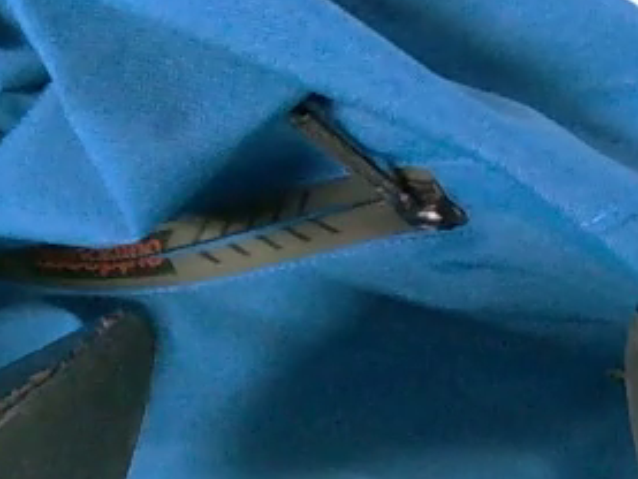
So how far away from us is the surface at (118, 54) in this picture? ~13.1 cm
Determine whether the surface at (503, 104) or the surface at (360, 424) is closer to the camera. the surface at (503, 104)
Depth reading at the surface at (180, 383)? ~16.6 cm
